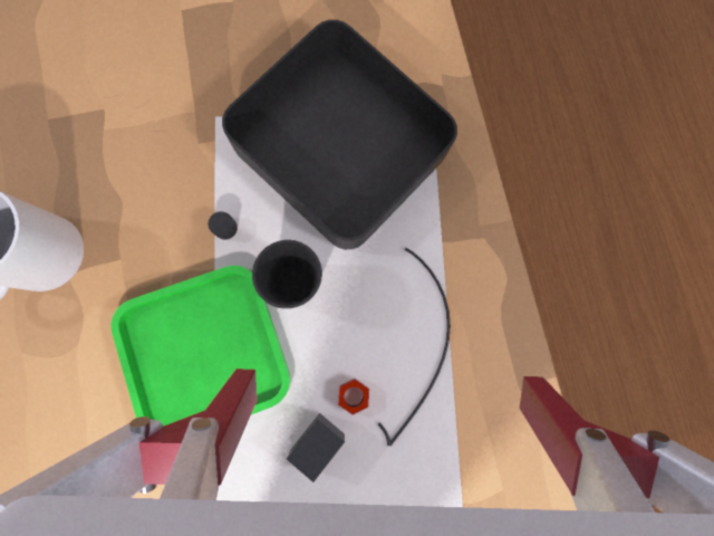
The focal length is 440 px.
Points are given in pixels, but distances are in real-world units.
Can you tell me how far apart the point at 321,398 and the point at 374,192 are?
24.1 cm

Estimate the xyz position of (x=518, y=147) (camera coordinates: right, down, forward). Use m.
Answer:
(0.488, -0.363, 1.324)

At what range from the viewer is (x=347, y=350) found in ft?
1.601

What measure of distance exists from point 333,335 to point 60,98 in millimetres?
429

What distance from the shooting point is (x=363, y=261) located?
19.85 inches

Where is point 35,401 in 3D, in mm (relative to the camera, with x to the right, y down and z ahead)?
(-344, 143, 468)

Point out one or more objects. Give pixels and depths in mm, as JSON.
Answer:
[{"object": "mug", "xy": [36, 247], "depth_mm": 418}, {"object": "block", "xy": [316, 447], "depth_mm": 432}, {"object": "cup", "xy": [287, 274], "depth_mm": 494}, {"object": "tray", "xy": [198, 345], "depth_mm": 479}, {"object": "nut", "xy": [360, 404], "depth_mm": 463}, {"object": "cap", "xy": [222, 225], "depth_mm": 482}]

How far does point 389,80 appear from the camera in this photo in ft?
1.697

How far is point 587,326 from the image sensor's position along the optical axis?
1.248 meters

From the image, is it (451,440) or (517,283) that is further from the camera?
(517,283)

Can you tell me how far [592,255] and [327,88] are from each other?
1.060 m

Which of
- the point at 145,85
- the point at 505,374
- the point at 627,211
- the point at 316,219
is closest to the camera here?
the point at 316,219

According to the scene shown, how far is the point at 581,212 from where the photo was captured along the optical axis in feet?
4.266

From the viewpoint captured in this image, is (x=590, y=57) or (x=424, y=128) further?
(x=590, y=57)

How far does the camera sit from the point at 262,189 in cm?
51.3

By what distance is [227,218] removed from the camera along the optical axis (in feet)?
1.587

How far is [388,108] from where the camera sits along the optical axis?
0.531 metres

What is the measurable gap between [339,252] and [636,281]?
1.137m
